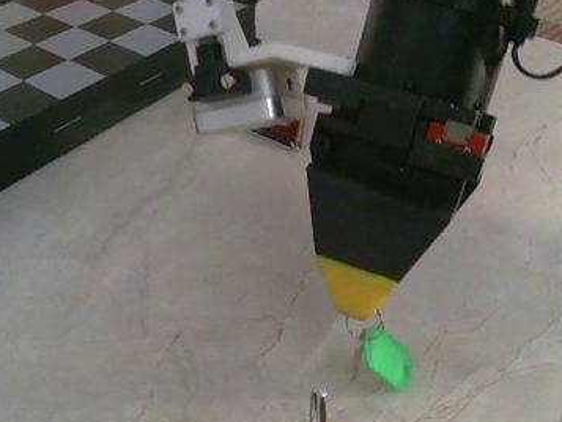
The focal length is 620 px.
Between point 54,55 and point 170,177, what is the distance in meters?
0.139

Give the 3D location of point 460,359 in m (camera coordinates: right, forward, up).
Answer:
(0.093, 0.313, -0.077)

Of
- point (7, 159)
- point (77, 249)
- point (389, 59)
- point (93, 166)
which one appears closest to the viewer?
point (389, 59)

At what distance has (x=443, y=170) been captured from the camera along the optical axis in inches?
8.11

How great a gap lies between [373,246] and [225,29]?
0.104 metres

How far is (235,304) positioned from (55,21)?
315mm

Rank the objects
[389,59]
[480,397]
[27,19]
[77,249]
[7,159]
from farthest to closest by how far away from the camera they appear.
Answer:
[27,19]
[7,159]
[77,249]
[480,397]
[389,59]

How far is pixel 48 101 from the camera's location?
42.6 centimetres

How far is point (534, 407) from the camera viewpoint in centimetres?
29.1

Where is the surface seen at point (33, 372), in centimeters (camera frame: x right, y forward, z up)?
(-12.3, 30.8, -8.0)

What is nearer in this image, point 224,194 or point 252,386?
point 252,386

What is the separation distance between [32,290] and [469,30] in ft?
0.875

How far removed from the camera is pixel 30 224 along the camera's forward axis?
39.2cm

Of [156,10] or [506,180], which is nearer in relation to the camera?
[506,180]

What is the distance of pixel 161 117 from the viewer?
48.7 cm

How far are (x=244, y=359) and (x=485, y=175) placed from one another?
0.227 metres

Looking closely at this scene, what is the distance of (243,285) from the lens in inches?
13.89

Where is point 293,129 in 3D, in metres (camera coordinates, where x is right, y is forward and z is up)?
(0.010, 0.461, 0.059)

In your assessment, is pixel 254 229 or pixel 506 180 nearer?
pixel 254 229

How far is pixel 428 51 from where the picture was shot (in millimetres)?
221

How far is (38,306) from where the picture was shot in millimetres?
341

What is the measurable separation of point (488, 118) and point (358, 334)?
149 millimetres

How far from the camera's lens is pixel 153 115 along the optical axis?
1.605 ft
